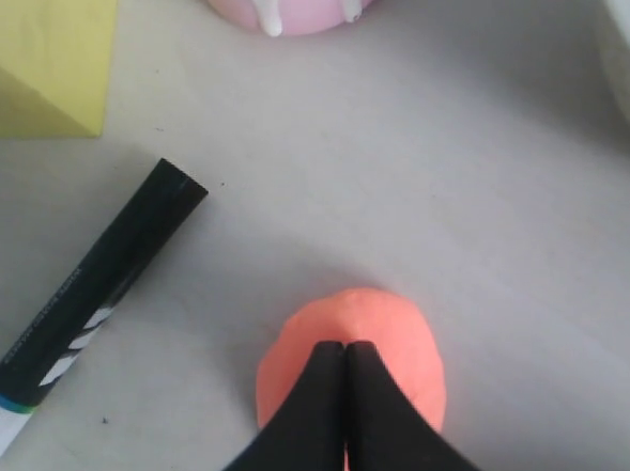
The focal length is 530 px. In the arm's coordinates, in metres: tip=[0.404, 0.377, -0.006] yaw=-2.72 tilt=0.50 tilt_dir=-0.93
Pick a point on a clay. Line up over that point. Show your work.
Clay: pixel (395, 331)
Where the gripper would land: (354, 370)
Gap right in the picture ~ 0.011 m
Gap up in the picture ~ 0.012 m
Picture right, in the arm's axes = (cos(yaw), sin(yaw)) = (cos(-2.72), sin(-2.72)) = (-0.912, -0.409)
Picture up, in the arm's axes = (-sin(yaw), cos(yaw)) = (0.409, -0.912)
Move = gap right * picture right + gap up * picture up = 0.011 * (-0.912, -0.409) + 0.012 * (0.409, -0.912) = (-0.005, -0.015) m
Goal = tip + move = (0.404, 0.377) + (-0.005, -0.015) = (0.399, 0.362) m
Distance to move = sqrt((-0.005)**2 + (-0.015)**2) = 0.016 m
Lined up before moving (within 0.02 m)? 0.016 < 0.02, so yes
